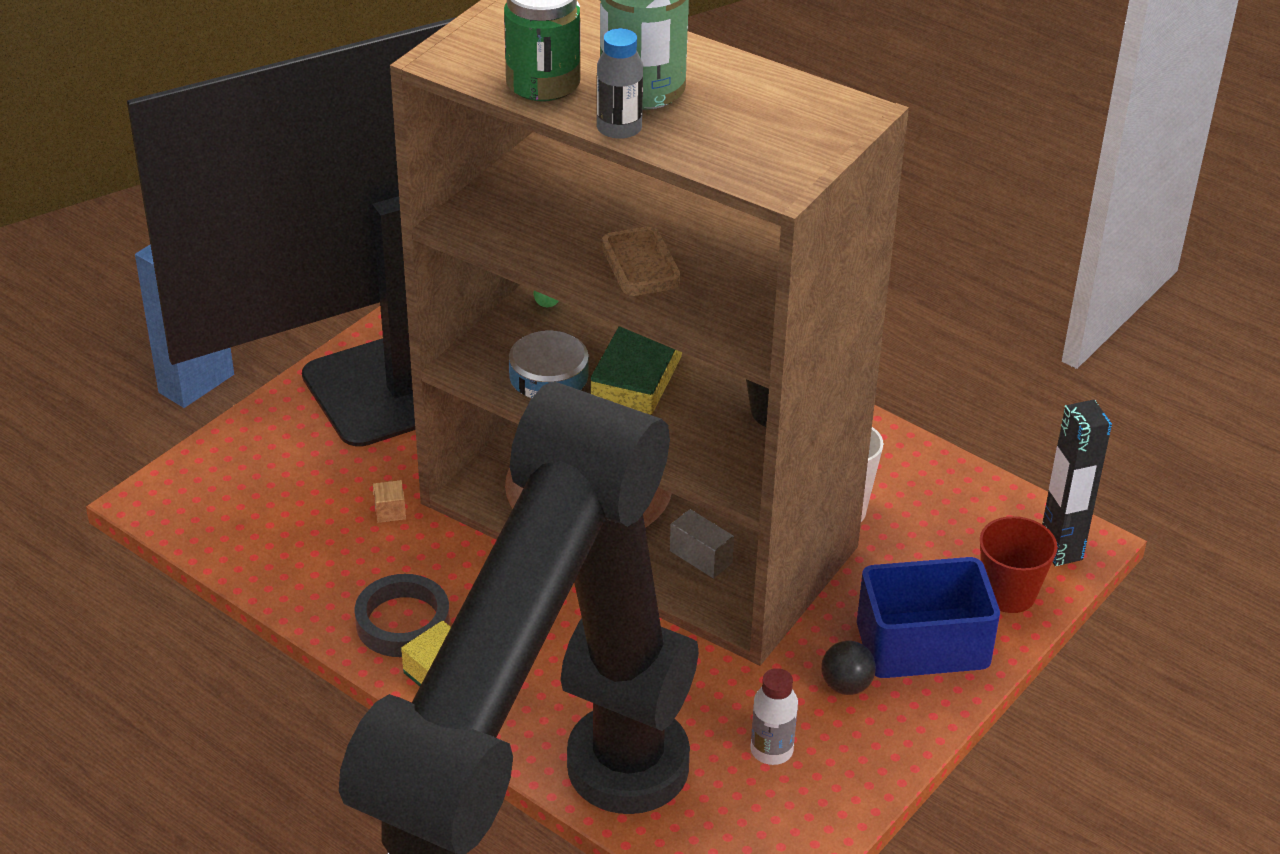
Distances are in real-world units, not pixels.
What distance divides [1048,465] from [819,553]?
5.240 ft

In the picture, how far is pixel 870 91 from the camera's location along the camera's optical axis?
4.741 m

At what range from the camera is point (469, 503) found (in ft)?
8.068

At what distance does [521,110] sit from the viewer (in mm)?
2037

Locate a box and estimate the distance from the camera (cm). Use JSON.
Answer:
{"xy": [1076, 478], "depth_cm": 233.0}

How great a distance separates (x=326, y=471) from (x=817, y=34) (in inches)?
106.00

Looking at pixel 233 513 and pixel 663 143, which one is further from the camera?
pixel 233 513

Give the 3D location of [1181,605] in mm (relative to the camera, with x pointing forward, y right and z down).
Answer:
(3577, 895, 295)

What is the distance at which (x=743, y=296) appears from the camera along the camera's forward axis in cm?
213.7

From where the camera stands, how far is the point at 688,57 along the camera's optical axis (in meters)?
2.113

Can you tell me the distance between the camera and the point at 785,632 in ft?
7.637

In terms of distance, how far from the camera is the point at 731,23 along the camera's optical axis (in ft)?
16.231

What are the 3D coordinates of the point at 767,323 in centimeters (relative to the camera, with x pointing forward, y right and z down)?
(210.6, 12.4, -10.1)

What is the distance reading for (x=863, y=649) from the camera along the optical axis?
2.245 metres

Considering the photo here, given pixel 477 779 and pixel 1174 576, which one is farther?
pixel 1174 576

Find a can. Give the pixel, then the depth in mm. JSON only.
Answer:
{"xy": [547, 362], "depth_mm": 2298}

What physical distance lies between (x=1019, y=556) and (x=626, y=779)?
1.772ft

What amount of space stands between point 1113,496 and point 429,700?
7.591 ft

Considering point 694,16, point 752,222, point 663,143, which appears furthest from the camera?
point 694,16
